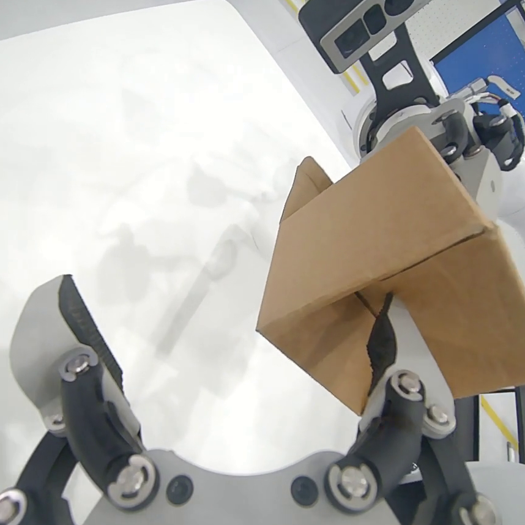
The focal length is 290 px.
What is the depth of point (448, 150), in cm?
14.2
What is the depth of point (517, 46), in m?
1.896
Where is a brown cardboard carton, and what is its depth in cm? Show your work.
Pixel: (399, 226)
Opposite edges: (258, 315), (505, 245)
Size in the image = √((505 - 258)² + (315 - 245)²) = 257 px
Actual size ≈ 8.3 cm
Depth = focal length · actual size / size in the image = 290 · 8.3 / 257 = 9.4 cm
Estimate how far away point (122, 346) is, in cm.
22.8
